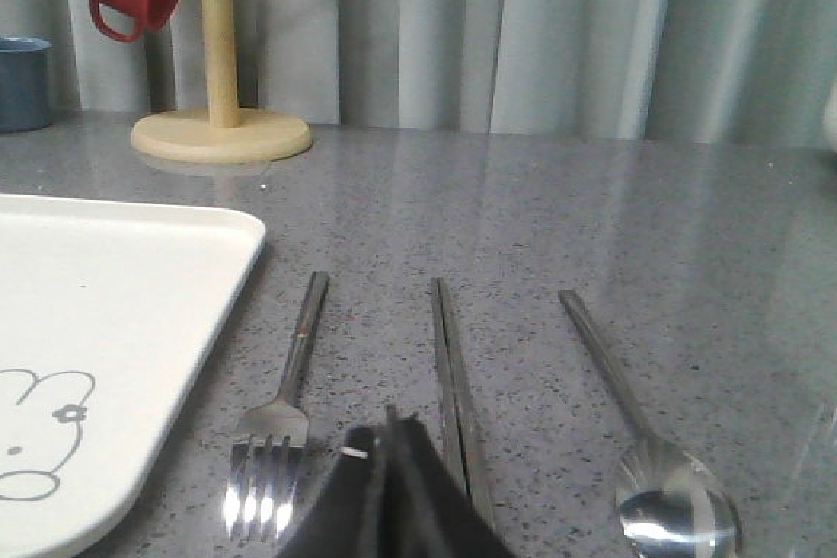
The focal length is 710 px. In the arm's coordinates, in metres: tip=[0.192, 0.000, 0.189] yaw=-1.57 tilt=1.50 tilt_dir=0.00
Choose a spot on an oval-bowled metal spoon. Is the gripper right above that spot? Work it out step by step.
Oval-bowled metal spoon: at (655, 453)
Spot straight below the gripper: below the picture
Error right in the picture ≈ 0.092 m
Error up in the picture ≈ 0.113 m
Picture right, in the arm's axes = (cos(yaw), sin(yaw)) = (cos(-1.57), sin(-1.57)) = (0.001, -1.000)
Picture up, in the arm's axes = (-sin(yaw), cos(yaw)) = (1.000, 0.001)
Move = error right · picture right + error up · picture up = 0.092 · (0.001, -1.000) + 0.113 · (1.000, 0.001) = (0.113, -0.092) m
New position = tip + move = (0.192, 0.000) + (0.113, -0.092) = (0.305, -0.092) m
Length of the move = √(0.113² + (-0.092)²) = 0.146 m
Lined up (within 0.02 m)? 0.146 ≥ 0.02, so no
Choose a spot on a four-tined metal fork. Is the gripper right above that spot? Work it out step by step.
Four-tined metal fork: at (280, 423)
Spot straight below the gripper: below the picture
Error right in the picture ≈ -0.037 m
Error up in the picture ≈ 0.107 m
Picture right, in the arm's axes = (cos(yaw), sin(yaw)) = (cos(-1.57), sin(-1.57)) = (0.001, -1.000)
Picture up, in the arm's axes = (-sin(yaw), cos(yaw)) = (1.000, 0.001)
Move = error right · picture right + error up · picture up = -0.037 · (0.001, -1.000) + 0.107 · (1.000, 0.001) = (0.107, 0.037) m
New position = tip + move = (0.192, 0.000) + (0.107, 0.037) = (0.299, 0.037) m
Length of the move = √(0.107² + 0.037²) = 0.113 m
Lined up (within 0.02 m)? 0.113 ≥ 0.02, so no
